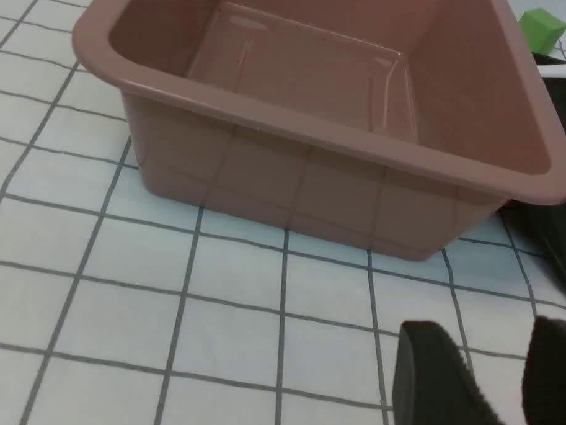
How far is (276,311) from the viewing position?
0.27 metres

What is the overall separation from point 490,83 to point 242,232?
0.17 meters

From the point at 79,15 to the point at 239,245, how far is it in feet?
0.75

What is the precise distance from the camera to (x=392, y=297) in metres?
0.29

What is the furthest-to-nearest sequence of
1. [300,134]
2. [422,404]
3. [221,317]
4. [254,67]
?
[254,67]
[221,317]
[300,134]
[422,404]

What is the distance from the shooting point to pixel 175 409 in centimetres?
21.9

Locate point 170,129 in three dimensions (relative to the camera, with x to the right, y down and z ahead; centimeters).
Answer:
(-5.0, -3.6, 24.5)

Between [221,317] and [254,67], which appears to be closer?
[221,317]

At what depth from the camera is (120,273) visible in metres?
0.26

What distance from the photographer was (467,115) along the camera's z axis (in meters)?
0.35

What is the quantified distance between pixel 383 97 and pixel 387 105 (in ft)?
0.04

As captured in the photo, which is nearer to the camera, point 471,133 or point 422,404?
point 422,404

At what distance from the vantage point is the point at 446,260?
1.059 ft

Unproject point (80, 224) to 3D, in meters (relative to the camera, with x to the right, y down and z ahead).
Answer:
(-0.098, 0.006, 0.270)

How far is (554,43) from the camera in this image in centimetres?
57.5

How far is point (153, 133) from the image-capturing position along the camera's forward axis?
249 millimetres

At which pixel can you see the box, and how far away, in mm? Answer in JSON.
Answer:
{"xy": [328, 135], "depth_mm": 224}

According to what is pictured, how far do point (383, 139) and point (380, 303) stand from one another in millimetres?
95
